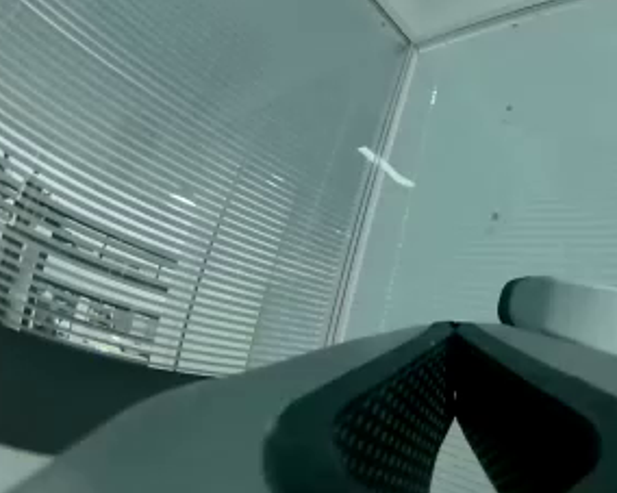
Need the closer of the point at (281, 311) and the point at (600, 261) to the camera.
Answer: The point at (600, 261)
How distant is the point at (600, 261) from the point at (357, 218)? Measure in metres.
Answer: 0.773 m
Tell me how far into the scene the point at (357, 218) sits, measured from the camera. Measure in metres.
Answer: 1.133 m
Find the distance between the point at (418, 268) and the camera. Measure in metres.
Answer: 0.918 m
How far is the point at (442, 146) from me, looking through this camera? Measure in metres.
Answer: 0.955 m
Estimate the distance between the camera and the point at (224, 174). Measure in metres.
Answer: 0.882 m
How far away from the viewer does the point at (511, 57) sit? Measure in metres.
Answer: 0.804 m
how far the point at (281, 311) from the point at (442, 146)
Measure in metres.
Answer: 0.702 m
